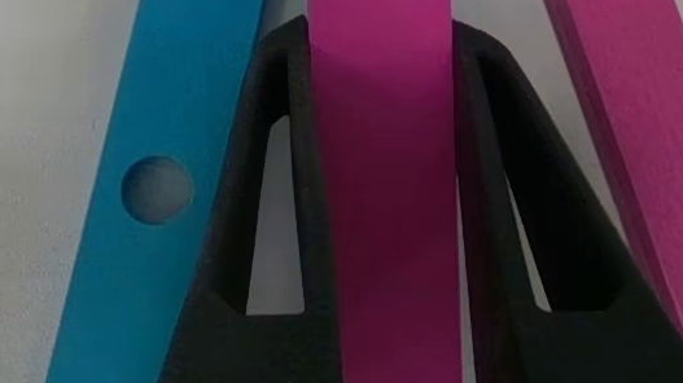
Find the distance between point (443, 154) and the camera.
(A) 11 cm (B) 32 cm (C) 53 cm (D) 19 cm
A

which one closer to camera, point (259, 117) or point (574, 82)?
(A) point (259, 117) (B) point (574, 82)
A

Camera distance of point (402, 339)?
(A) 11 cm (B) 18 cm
A

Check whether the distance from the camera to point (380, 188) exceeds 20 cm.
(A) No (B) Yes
A

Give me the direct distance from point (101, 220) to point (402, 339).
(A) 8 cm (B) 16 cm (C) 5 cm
C

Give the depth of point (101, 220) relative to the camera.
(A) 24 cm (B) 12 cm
B

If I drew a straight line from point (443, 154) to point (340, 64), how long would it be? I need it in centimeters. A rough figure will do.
2 cm

